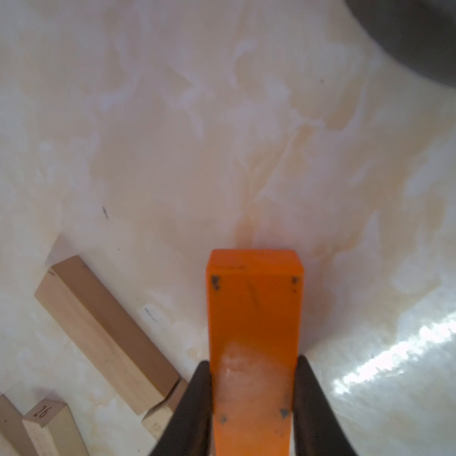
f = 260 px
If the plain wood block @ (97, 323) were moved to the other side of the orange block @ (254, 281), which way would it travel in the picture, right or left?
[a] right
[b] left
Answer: a
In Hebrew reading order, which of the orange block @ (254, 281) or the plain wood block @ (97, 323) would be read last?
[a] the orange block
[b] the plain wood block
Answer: b
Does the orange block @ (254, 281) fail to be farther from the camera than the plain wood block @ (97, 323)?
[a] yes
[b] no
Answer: a
